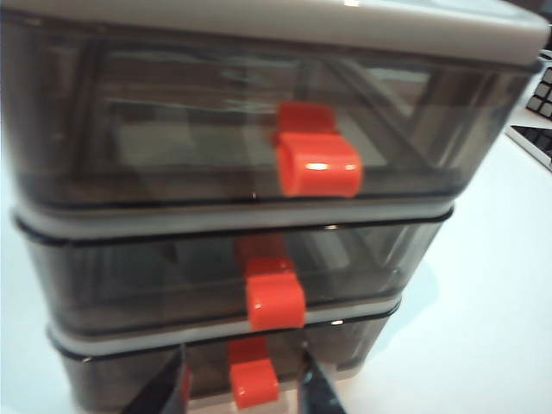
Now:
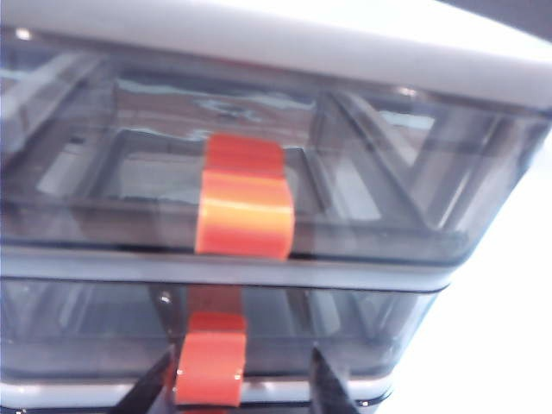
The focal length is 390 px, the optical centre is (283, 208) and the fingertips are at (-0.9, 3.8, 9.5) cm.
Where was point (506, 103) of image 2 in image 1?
[494, 62]
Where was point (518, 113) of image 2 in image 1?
[502, 68]
